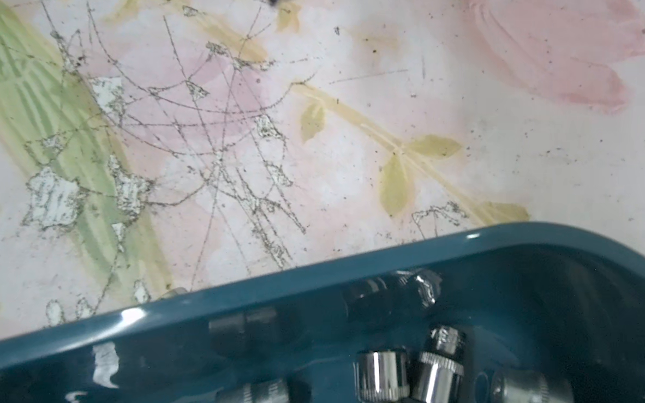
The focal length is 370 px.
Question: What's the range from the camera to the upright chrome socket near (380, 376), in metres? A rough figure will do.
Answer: 0.12m.

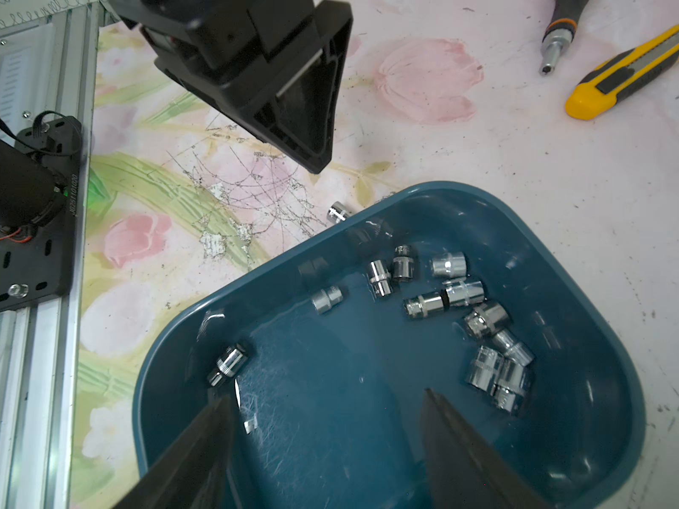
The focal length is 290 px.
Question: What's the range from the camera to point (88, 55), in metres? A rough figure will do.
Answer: 0.35m.

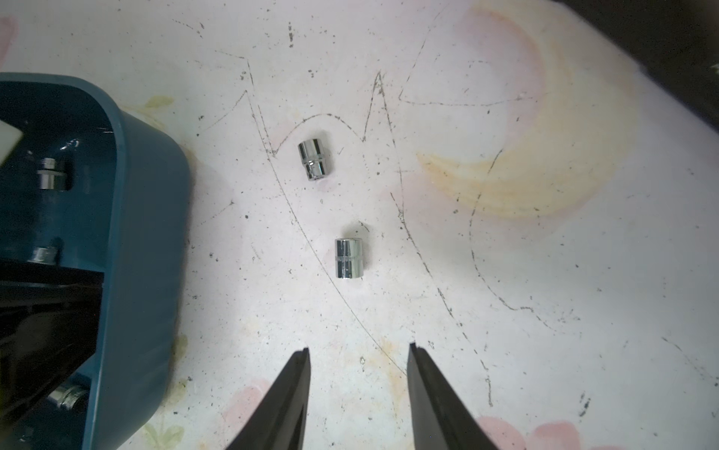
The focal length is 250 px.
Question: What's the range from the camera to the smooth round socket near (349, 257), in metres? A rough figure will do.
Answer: 0.17m.

